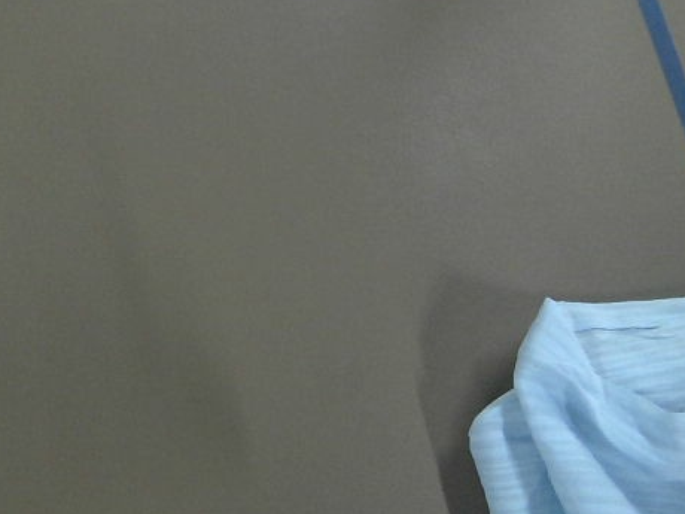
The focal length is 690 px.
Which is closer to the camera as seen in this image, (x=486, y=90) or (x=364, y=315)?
(x=364, y=315)

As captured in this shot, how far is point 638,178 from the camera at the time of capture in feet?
1.008

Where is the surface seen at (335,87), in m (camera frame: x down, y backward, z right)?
(-0.072, -0.296, -0.003)

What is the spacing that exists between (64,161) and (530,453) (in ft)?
0.677

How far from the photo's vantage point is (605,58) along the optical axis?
32.0cm

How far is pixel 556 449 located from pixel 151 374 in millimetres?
145

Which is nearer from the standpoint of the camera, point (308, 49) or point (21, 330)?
point (21, 330)

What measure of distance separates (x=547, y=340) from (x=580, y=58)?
14.6cm

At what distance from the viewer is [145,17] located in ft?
0.956

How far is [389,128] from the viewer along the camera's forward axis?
295 mm

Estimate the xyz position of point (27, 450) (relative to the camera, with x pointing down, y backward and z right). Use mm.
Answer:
(69, -241, -112)

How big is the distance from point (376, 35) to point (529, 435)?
0.178 meters

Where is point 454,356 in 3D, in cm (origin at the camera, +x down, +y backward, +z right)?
(3.9, -27.4, 4.4)

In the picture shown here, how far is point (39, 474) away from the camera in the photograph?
0.240 m

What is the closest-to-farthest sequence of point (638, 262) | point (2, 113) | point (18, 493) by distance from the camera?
point (18, 493) < point (2, 113) < point (638, 262)

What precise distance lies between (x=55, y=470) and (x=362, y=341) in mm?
121

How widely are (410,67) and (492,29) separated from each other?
44mm

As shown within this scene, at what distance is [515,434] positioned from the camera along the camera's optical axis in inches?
9.58

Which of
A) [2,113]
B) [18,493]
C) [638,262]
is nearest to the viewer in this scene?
[18,493]

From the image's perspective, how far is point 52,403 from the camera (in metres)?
0.247

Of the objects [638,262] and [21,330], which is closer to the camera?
[21,330]

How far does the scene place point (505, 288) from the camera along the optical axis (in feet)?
0.933

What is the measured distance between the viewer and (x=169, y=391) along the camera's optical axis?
0.832ft
